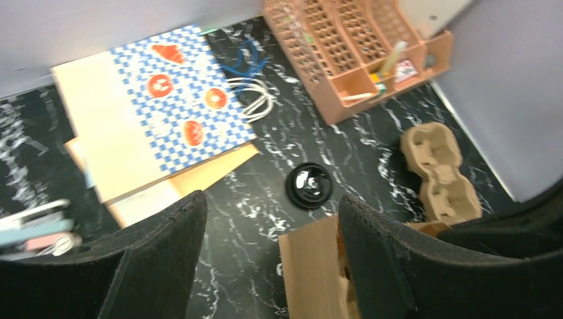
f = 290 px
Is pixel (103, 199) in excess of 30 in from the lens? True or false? false
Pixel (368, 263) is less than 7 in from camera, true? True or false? true
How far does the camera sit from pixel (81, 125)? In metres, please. I'd say 0.494 m.
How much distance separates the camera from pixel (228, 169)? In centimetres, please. About 53.6 cm from the camera.
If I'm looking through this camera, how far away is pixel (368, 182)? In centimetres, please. Depth: 58.7 cm.
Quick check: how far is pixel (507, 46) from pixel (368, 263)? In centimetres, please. About 67.7 cm apart.
